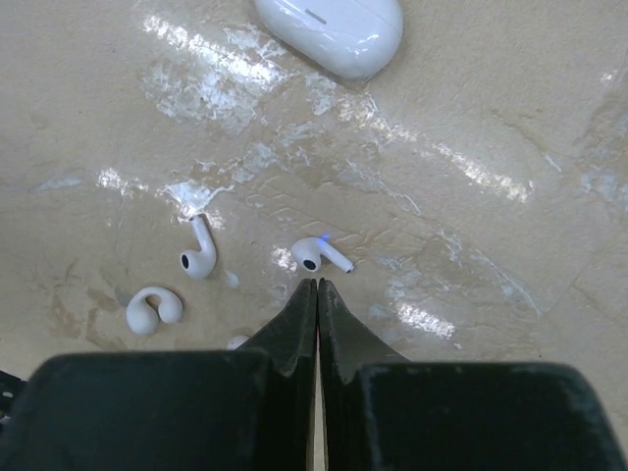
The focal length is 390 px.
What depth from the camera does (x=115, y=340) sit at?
21.2 centimetres

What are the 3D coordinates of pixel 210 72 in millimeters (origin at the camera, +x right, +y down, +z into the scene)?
(-53, -81, 184)

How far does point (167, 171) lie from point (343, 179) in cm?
8.9

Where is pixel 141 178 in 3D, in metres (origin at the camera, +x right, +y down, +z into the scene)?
(-0.091, -0.032, 0.195)

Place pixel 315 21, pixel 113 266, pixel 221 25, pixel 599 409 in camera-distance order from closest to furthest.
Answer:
1. pixel 599 409
2. pixel 315 21
3. pixel 221 25
4. pixel 113 266

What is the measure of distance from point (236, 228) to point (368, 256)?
6.8 cm

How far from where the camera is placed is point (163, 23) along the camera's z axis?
0.181 m

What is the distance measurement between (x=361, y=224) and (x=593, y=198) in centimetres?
11.2

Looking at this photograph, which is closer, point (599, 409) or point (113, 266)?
point (599, 409)

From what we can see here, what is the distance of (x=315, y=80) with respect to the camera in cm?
18.2

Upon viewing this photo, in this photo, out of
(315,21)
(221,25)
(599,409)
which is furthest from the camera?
(221,25)

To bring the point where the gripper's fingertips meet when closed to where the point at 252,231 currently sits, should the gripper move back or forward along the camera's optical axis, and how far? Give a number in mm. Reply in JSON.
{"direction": "forward", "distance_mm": 47}

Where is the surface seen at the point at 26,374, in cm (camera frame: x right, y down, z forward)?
(-16.9, 7.6, 21.9)

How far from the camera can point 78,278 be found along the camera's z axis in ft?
0.677

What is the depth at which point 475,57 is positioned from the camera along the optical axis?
0.176m

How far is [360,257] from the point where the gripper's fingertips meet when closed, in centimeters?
5.1

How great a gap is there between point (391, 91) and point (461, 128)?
0.123 ft

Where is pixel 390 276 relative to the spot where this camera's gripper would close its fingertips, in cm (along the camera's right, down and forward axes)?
(3.6, 0.0, 4.7)

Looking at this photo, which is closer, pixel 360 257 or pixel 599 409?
pixel 599 409

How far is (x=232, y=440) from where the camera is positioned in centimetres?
3.0

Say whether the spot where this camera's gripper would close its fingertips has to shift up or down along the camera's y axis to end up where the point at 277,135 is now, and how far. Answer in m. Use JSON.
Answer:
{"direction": "up", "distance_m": 0.069}

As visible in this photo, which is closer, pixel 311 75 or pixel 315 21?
pixel 315 21

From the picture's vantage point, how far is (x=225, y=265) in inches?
7.88

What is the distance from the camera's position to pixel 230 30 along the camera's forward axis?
18.0 centimetres

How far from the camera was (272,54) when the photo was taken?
18.1 centimetres

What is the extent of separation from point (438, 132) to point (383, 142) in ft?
0.086

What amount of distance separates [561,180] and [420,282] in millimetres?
83
